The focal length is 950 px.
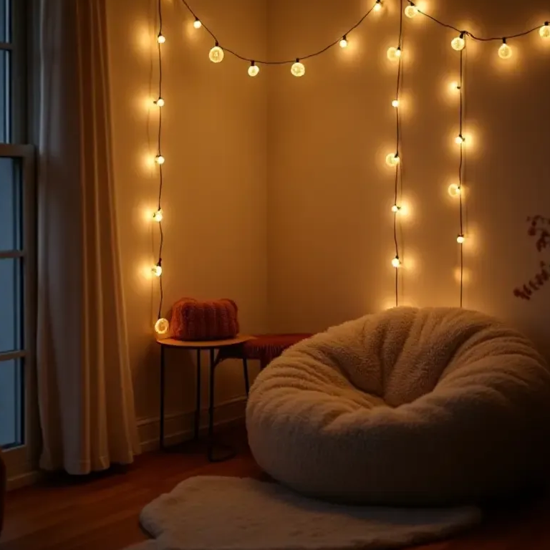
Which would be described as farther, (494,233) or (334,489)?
(494,233)

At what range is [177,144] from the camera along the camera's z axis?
4.32 metres

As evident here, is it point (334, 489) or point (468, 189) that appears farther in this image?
point (468, 189)

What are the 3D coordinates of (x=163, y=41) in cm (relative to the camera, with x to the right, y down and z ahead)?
(-50, -104, 422)

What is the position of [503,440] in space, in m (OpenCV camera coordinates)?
(0.79, 0.57, 3.28)

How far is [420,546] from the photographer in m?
2.96

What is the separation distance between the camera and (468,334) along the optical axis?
12.4 feet

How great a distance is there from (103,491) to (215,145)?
1.75 meters

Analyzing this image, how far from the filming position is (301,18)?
15.3ft

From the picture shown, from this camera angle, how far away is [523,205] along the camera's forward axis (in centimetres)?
397

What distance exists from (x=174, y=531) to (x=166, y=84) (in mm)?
2070

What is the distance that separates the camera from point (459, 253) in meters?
4.17

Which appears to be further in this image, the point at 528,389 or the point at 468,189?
the point at 468,189

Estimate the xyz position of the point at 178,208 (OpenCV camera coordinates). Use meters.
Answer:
(-0.44, -0.30, 4.35)

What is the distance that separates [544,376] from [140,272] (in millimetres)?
1769

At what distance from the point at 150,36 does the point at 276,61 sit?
836 millimetres

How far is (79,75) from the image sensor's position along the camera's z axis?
3646mm

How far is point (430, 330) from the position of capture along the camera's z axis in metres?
3.90

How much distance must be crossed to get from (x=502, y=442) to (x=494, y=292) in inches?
37.4

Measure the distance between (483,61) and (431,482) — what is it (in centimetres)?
188

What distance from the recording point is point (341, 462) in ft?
10.7
